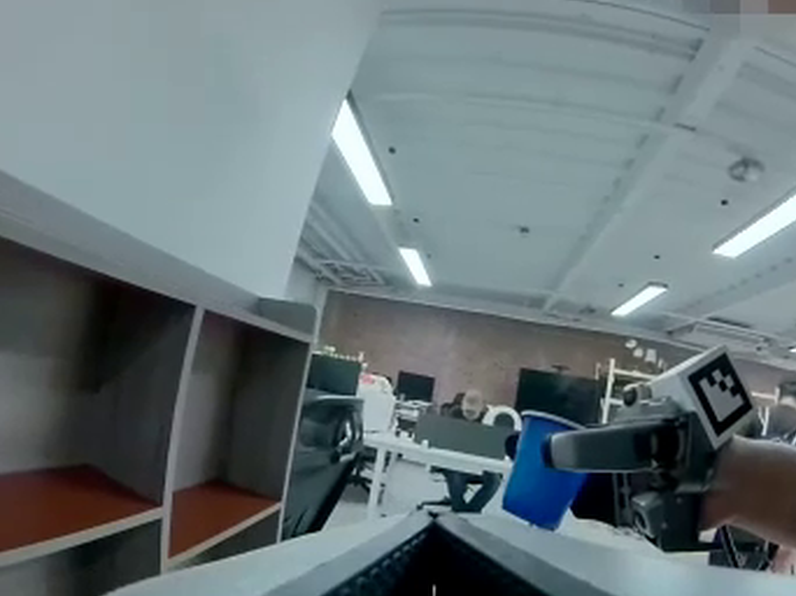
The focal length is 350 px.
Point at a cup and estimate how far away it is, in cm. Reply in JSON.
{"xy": [538, 471], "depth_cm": 24.1}
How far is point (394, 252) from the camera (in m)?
4.178
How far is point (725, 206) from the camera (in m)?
2.154
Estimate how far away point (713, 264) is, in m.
3.005
